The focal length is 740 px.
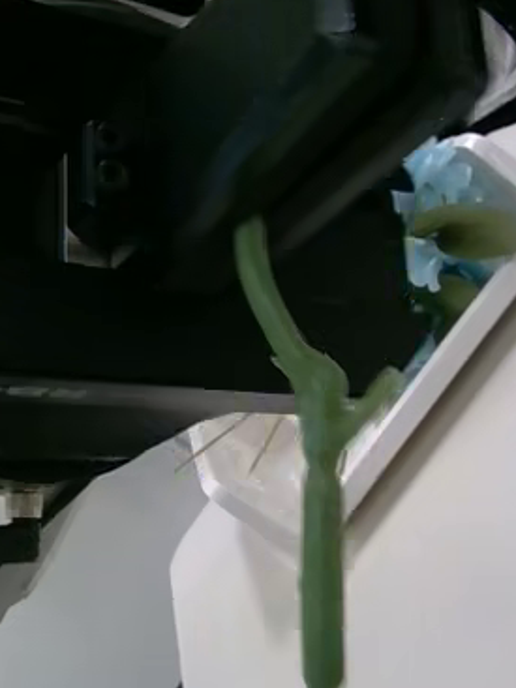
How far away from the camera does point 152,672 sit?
256.3 cm

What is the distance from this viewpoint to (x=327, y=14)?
0.311ft

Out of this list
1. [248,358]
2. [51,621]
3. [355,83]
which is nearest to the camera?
[355,83]

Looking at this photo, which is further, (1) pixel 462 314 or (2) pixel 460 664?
(1) pixel 462 314

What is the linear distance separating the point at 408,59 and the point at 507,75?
1.601 m

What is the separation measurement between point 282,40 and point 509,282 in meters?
0.525

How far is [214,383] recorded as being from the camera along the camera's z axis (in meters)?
0.127

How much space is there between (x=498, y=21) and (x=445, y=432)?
1096mm

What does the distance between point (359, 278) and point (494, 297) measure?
18.40 inches

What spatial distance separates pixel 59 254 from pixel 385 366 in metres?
0.067

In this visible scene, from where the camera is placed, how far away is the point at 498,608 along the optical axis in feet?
1.356

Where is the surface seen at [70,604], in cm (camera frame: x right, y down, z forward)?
(-63.8, 88.8, 245.5)

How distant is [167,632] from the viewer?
2.553 metres

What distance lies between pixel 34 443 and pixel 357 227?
0.083 m

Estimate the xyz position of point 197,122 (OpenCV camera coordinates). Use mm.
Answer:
(-10, -35, 118)

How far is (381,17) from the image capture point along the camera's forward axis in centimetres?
9.6

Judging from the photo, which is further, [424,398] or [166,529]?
[166,529]

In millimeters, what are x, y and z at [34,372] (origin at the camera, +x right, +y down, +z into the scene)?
(-34, 4, 110)

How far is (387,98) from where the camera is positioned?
10.5cm

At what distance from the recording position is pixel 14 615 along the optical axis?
2.420 metres

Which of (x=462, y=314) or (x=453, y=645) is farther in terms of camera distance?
(x=462, y=314)

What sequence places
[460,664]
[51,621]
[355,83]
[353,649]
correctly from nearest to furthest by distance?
[355,83] → [460,664] → [353,649] → [51,621]

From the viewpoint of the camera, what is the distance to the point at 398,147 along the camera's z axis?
0.368ft
